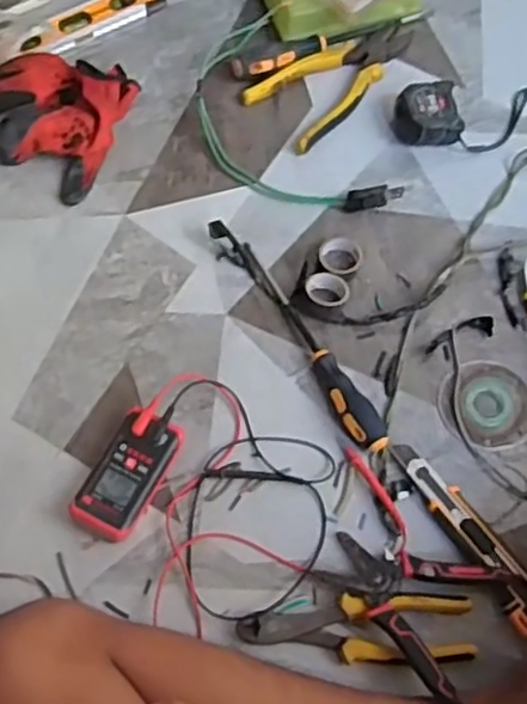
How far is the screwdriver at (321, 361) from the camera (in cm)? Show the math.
Opposite edges: (209, 221), (384, 452)
Real size across the line of sight ~ 28.4 cm
Size in the image = sqrt((384 - 209)**2 + (452 - 221)**2) = 290 px
Focal length ~ 760 px
Depth = focal length * real size / size in the image = 760 * 28.4 / 290 = 74.4 cm
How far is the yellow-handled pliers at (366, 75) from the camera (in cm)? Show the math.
Opposite edges: (240, 99), (412, 26)
Real size across the line of sight ~ 21.0 cm
Size in the image = sqrt((412 - 240)**2 + (99 - 26)**2) = 187 px
Depth = focal length * real size / size in the image = 760 * 21.0 / 187 = 85.3 cm
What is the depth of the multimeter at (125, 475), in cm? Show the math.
Opposite edges: (164, 418), (90, 532)
Real size across the line of sight ~ 12.5 cm
Size in the image = sqrt((164 - 90)**2 + (532 - 418)**2) = 136 px
Depth = focal length * real size / size in the image = 760 * 12.5 / 136 = 69.9 cm
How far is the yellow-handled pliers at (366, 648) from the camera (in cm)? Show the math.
Opposite edges: (246, 642), (471, 644)
Real size across the line of sight ~ 19.3 cm
Size in the image = sqrt((471 - 246)**2 + (644 - 642)**2) = 225 px
Depth = focal length * real size / size in the image = 760 * 19.3 / 225 = 65.2 cm
